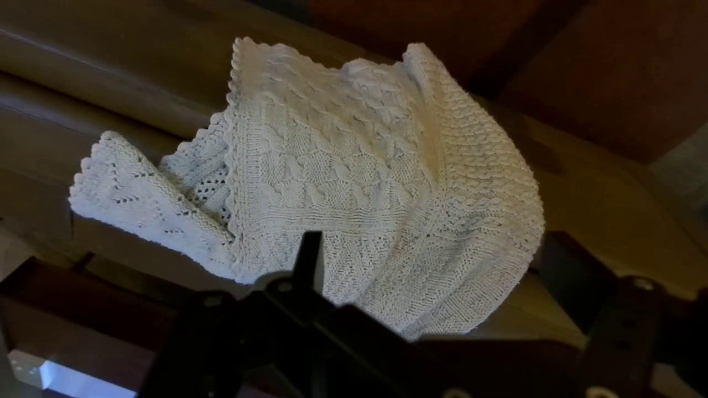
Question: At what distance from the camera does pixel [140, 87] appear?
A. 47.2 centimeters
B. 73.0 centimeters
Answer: A. 47.2 centimeters

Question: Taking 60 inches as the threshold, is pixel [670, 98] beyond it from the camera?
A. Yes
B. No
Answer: B. No

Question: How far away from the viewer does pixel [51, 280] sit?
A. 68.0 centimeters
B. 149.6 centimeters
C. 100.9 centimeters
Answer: B. 149.6 centimeters

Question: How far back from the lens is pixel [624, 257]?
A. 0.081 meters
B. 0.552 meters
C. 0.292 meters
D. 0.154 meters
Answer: B. 0.552 meters

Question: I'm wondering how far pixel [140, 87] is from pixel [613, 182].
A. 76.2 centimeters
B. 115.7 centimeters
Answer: A. 76.2 centimeters

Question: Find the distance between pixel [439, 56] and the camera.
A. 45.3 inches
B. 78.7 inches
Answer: A. 45.3 inches

